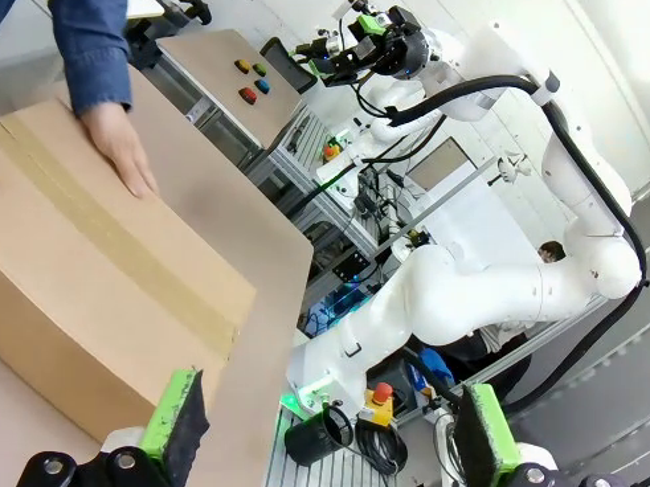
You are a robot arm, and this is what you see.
(1) Which is closer to where the photo was taken from, point <266, 466> or point <61, 352>?
Solution: Point <61, 352>
(2) Calculate the distance from point <80, 187> to point <636, 74>. In mm, please.
Solution: 4056 millimeters
(3) Of point <467, 413> and point <1, 340>, which lies nearer to the camera?
Solution: Point <467, 413>
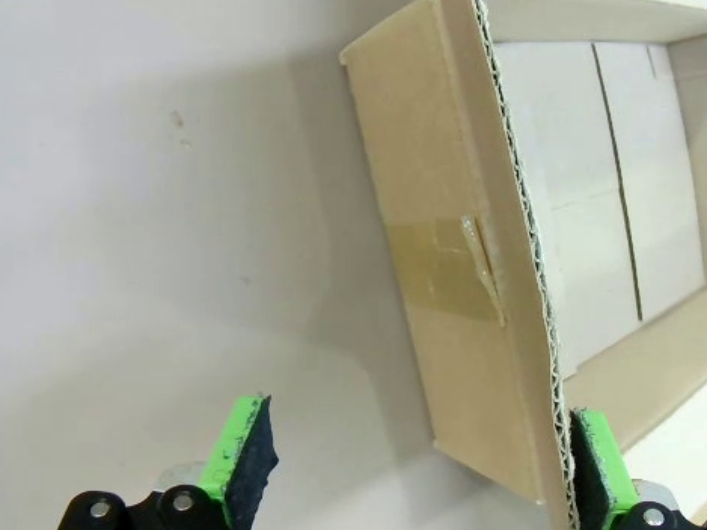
(4) Calculate the distance from point <410, 131> to point <187, 341>. In mm, please.
Solution: 154 millimeters
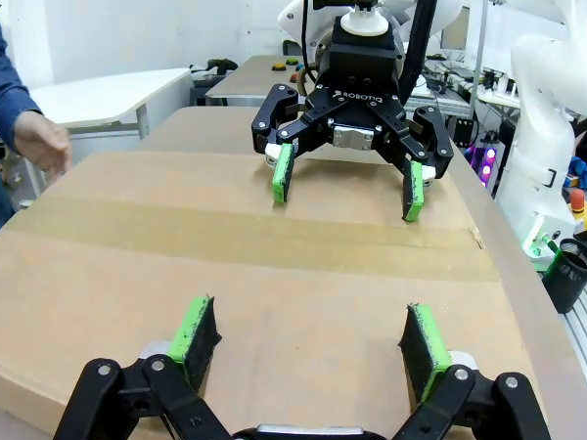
(5) Calculate the distance from point <160, 381> to point <144, 235>. In mm, please.
Solution: 152 millimeters
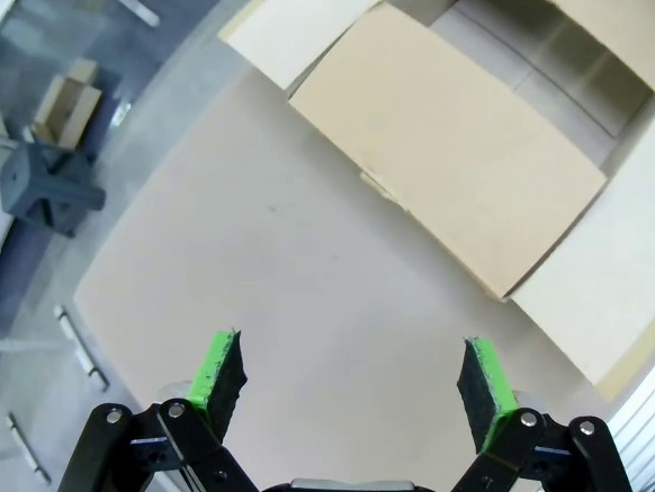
(6) Calculate the distance from point <545, 202> to point <430, 126>. In mm, please.
Solution: 106 millimeters
